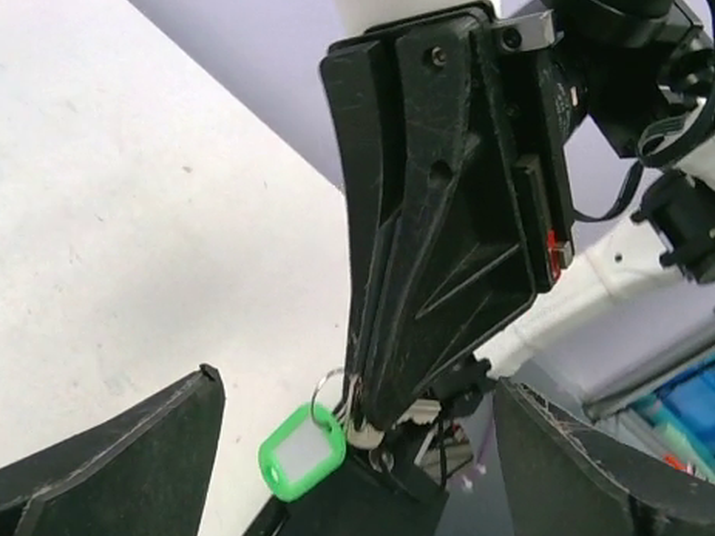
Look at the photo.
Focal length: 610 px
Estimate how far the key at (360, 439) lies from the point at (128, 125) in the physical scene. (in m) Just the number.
0.654
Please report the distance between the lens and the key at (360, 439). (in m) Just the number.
0.186
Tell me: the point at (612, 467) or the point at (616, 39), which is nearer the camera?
point at (612, 467)
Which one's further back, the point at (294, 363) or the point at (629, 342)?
point at (629, 342)
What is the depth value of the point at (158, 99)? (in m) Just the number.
0.795
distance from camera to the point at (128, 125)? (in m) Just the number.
0.738
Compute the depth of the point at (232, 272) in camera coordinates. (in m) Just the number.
0.684
